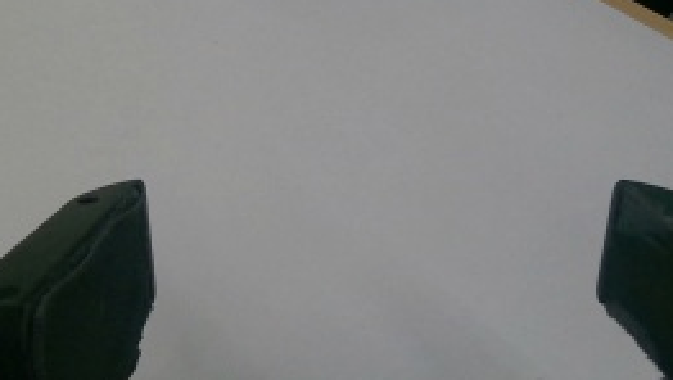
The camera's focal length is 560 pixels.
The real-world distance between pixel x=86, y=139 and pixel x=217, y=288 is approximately seven centimetres.
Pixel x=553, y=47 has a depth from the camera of thirty-two centimetres.
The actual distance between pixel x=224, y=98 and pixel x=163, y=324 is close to ten centimetres.
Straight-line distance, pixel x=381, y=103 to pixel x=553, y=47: fourteen centimetres.
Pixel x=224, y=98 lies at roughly twenty-two centimetres from the camera.
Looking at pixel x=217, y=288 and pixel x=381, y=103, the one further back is pixel x=381, y=103.
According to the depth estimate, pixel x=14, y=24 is twenty-two centimetres from the camera.
